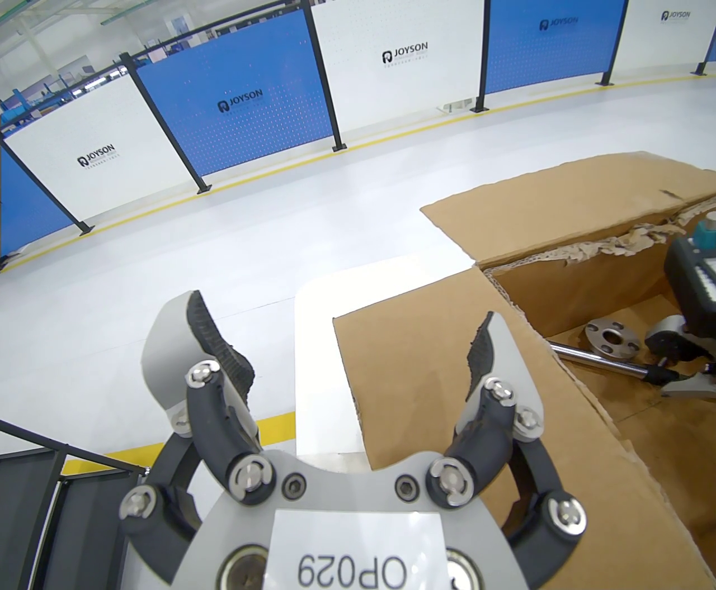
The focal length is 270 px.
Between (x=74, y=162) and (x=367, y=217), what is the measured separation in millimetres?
2669

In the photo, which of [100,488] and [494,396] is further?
[100,488]

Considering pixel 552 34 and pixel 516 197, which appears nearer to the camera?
pixel 516 197

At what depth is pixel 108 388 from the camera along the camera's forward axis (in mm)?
1275

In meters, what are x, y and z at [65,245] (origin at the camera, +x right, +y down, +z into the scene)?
(-2.736, -0.537, 2.423)

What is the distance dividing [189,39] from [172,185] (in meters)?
1.181

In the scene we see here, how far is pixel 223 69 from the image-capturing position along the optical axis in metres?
1.971

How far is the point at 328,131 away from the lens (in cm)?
241.0

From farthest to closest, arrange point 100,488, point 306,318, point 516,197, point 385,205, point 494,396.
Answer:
point 385,205
point 100,488
point 306,318
point 516,197
point 494,396

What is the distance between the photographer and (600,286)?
26.5 centimetres

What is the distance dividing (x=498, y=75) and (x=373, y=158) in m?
1.474

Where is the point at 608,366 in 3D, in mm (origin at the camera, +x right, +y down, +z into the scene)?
(282, 71, 273)

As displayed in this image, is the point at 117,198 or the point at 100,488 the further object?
the point at 117,198

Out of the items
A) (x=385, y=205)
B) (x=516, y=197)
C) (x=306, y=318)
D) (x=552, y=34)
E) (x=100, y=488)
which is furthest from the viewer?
(x=552, y=34)

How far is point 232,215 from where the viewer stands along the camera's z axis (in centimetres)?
206.6

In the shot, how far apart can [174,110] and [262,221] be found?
1286 mm

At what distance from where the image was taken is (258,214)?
6.555ft

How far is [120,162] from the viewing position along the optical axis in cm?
225.4

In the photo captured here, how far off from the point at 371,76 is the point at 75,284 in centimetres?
289.6

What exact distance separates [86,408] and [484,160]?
2807mm

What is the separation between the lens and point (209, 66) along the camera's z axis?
194.0 cm

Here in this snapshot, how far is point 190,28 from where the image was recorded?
1832 millimetres

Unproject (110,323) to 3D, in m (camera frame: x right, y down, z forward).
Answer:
(-1.445, 0.137, 1.568)
